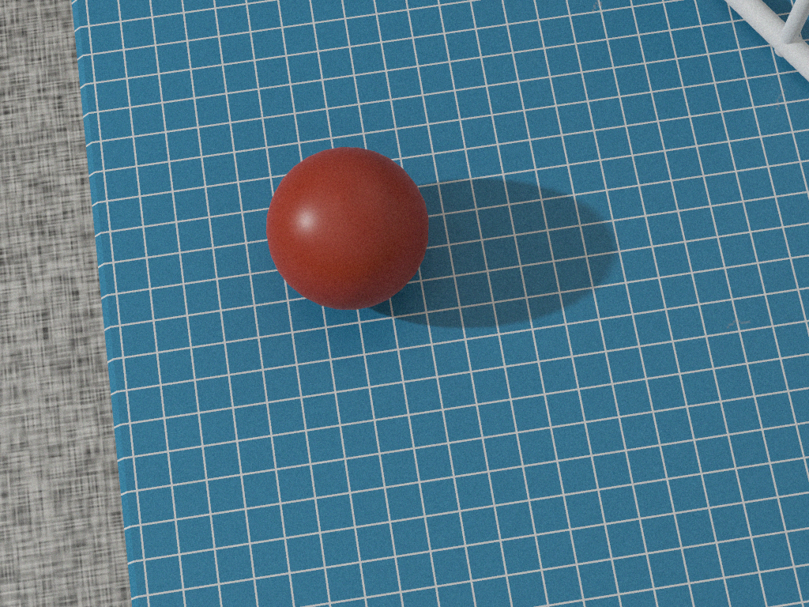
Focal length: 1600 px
Straight-line distance, the surface at (21, 203) to the ball located at (348, 228): 1.022 m.
Relative to the camera, the surface at (293, 301) sits at a depth of 0.438 m.
The camera depth at the surface at (400, 189) is 0.409 m.
The range from the camera to the surface at (370, 145) is 0.453 m.
Of the ball located at (348, 228) and the surface at (21, 203), the camera is farther from the surface at (21, 203).
As the crow flies, the surface at (367, 173) to the surface at (400, 189) is 0.009 m.
